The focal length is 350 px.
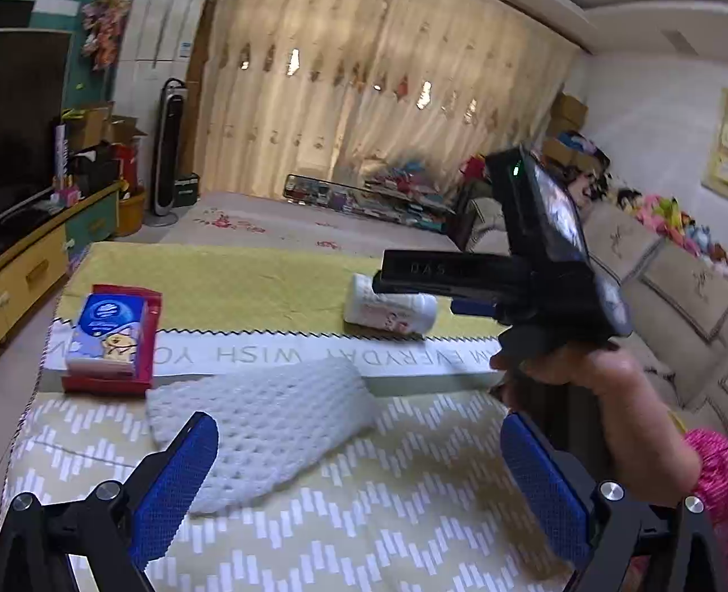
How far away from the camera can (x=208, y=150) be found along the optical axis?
2.390m

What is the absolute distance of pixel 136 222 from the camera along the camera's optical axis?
179.0 centimetres

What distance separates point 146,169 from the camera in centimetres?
186.6

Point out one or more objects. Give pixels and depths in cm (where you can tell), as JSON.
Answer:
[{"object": "tissue pack", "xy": [108, 334], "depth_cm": 18.8}, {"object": "beige sofa", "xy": [711, 311]}, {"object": "white foam net sleeve", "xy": [267, 425]}]

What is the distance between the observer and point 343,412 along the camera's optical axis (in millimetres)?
213

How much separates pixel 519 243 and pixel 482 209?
2.219m

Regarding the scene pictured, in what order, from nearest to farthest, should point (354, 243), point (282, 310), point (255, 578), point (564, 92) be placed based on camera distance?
point (255, 578), point (282, 310), point (354, 243), point (564, 92)

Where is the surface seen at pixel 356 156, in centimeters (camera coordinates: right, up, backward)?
(-5.5, 114.5, -271.4)

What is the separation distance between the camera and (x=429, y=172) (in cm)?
275.6

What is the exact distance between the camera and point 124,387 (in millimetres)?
178

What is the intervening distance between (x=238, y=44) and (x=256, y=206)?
1350 millimetres

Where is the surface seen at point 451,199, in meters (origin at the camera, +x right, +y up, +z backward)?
(0.712, 0.788, -2.718)

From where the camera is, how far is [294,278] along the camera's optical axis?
34.1cm

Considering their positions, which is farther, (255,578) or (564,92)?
(564,92)

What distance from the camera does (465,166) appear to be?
8.869 ft

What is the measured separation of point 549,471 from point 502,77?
10.196 feet

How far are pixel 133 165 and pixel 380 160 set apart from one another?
73.96 inches

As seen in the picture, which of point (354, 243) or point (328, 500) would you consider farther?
point (354, 243)
